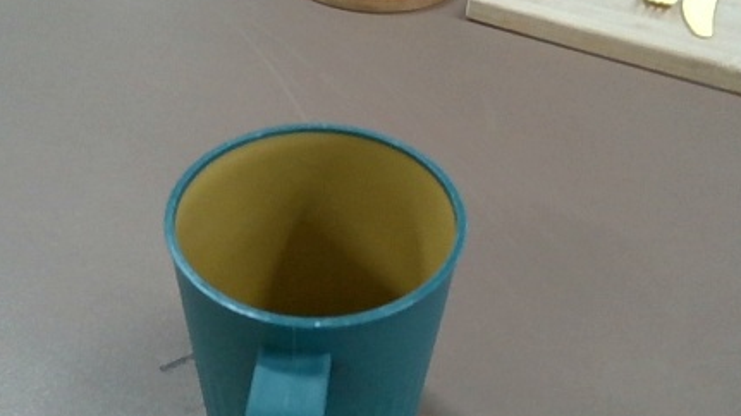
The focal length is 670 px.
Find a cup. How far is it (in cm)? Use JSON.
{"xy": [317, 234], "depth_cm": 24.0}
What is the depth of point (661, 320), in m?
0.286
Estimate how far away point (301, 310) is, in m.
0.265
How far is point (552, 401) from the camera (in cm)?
25.3
